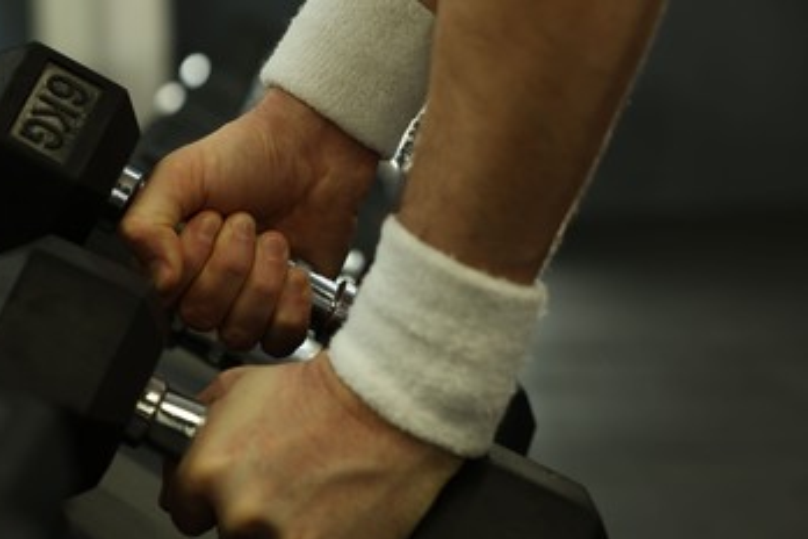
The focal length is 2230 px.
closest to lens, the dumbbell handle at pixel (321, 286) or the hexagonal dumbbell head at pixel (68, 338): The hexagonal dumbbell head.
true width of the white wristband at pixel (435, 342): 8 centimeters.
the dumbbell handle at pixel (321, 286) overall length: 12 centimeters.
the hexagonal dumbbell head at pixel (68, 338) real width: 8 centimeters.
